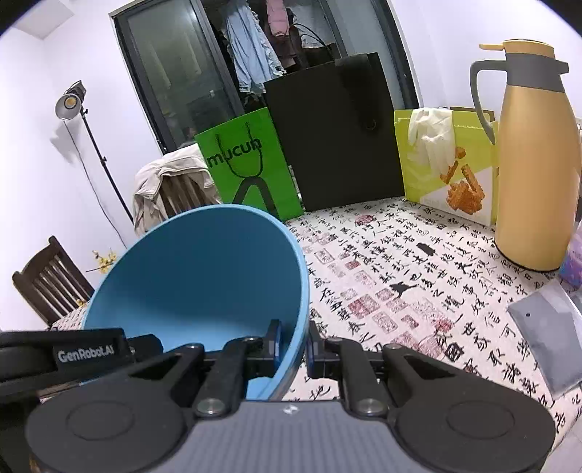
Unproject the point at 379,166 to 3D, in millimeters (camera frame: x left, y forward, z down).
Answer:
(-194, 553, -216)

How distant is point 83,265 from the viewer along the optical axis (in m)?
1.224

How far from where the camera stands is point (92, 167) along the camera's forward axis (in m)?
1.390

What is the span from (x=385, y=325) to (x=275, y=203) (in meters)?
0.425

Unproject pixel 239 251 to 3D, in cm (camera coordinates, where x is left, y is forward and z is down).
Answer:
(3.3, 16.9, -0.8)

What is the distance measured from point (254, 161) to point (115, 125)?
158.8cm

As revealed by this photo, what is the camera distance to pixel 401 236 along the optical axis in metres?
0.464

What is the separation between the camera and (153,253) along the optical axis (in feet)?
0.565

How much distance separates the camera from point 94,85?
1.201m

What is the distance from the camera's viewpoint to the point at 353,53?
6.037 feet

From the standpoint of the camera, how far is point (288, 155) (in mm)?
586

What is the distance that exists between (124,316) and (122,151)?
1.896 m

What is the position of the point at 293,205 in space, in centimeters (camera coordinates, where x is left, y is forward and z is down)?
(-0.4, 65.3, -14.2)

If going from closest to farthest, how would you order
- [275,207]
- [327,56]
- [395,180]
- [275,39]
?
[395,180]
[275,207]
[275,39]
[327,56]

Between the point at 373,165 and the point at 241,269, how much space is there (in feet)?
1.611

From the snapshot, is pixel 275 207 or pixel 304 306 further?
pixel 275 207

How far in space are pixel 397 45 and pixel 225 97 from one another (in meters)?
1.783

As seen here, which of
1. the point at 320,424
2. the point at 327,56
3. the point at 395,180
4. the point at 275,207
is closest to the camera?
the point at 320,424

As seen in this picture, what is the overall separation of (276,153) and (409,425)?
0.605 meters

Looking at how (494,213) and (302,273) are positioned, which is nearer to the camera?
(302,273)

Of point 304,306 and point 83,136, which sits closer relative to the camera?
point 304,306

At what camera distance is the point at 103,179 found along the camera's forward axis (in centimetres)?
146.3

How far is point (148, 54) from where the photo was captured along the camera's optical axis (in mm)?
1393
